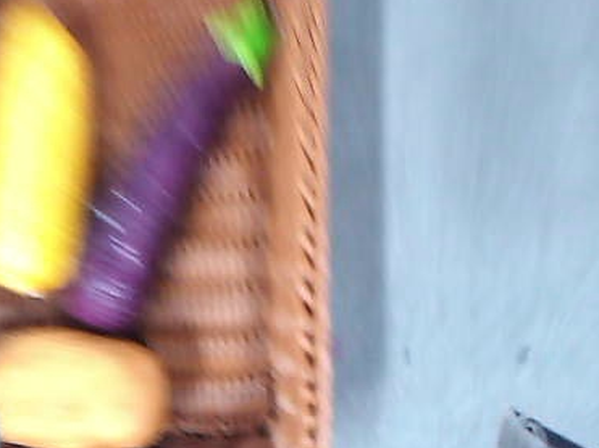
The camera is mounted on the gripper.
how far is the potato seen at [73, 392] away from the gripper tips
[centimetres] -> 19.0 centimetres
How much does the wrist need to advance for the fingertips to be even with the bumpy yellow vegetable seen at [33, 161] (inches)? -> 8.5 inches
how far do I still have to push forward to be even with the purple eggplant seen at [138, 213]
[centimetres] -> 19.6 centimetres
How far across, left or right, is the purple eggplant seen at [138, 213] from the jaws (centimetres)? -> Left: 5.5 centimetres
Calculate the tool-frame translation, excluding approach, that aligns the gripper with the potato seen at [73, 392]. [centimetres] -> Left: 7.9 centimetres / down: 8.0 centimetres
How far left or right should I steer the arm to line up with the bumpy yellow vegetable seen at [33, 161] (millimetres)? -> Left: 105 millimetres
